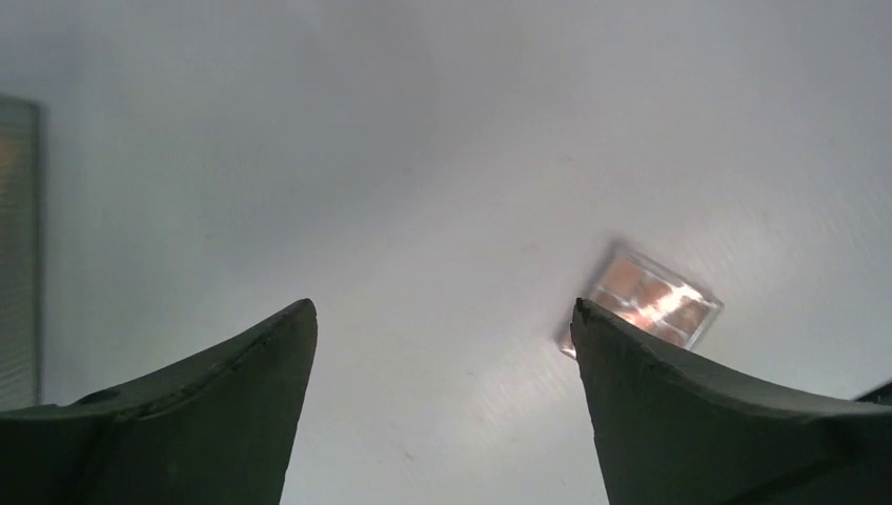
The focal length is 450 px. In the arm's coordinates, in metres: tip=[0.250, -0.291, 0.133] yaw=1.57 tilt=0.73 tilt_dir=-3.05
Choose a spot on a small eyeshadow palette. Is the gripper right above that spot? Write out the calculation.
Small eyeshadow palette: at (642, 291)
Where the gripper would land: (463, 252)
Error right in the image ≈ 0.102 m
Error up in the image ≈ -0.022 m
Image right, in the arm's axes = (cos(yaw), sin(yaw)) = (cos(1.57), sin(1.57)) = (0.001, 1.000)
Image up, in the arm's axes = (-sin(yaw), cos(yaw)) = (-1.000, 0.001)
Move = error right * image right + error up * image up = 0.102 * (0.001, 1.000) + (-0.022) * (-1.000, 0.001) = (0.022, 0.102) m
Target = tip + move = (0.250, -0.291) + (0.022, 0.102) = (0.272, -0.189) m
Length of the move = sqrt(0.022^2 + 0.102^2) = 0.104 m
Lined up (within 0.02 m)? 0.104 >= 0.02, so no
